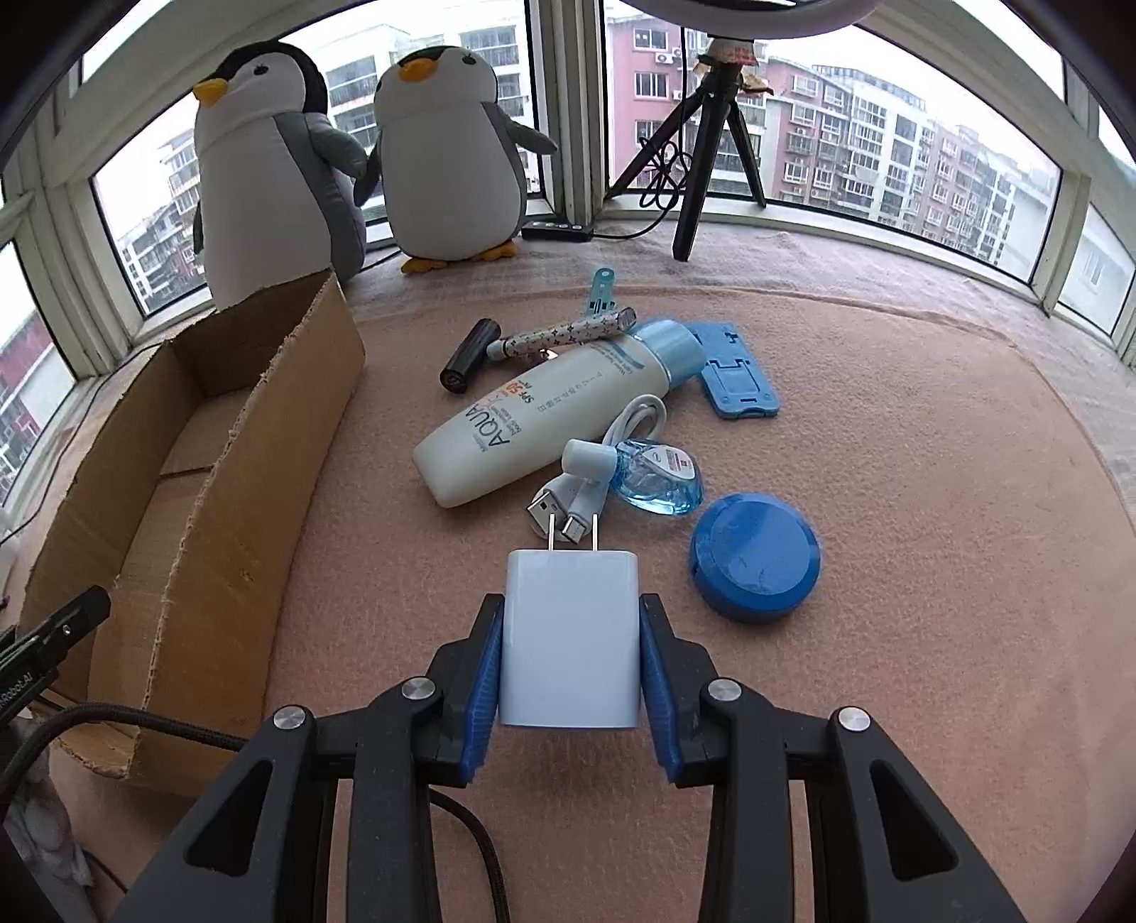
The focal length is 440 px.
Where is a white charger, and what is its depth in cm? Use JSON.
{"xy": [569, 652], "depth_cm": 10.2}
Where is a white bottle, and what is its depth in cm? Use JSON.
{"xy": [522, 424], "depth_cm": 17.4}
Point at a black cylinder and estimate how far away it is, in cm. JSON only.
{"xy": [467, 360], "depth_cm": 22.1}
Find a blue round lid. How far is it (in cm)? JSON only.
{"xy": [755, 552], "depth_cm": 14.5}
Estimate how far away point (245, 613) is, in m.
0.121
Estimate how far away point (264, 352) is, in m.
0.230
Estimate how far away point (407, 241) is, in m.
0.320
